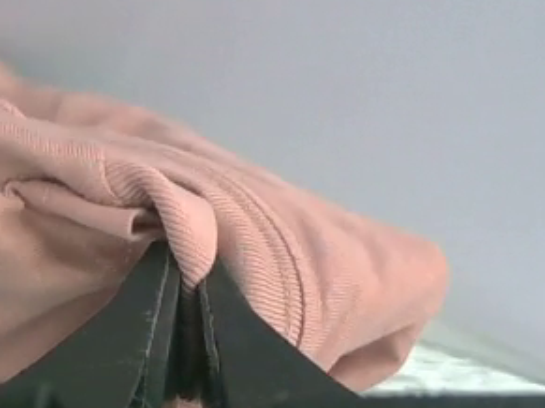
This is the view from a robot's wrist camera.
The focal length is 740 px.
Measured in 3D, the distance from pixel (371,62) to pixel (476,233) is 20.3 centimetres.
The segment joining pixel (12,251) and pixel (465,124) has a length of 38.2 centimetres.
The camera sees pixel (12,251) at a depth of 12.7 centimetres.
Relative to the camera, pixel (246,92) sits at a depth of 45.8 centimetres.
Seen from the camera, of pixel (364,14) and pixel (465,124) the further one is pixel (465,124).
The camera is separated from pixel (450,401) by 3.5 centimetres.
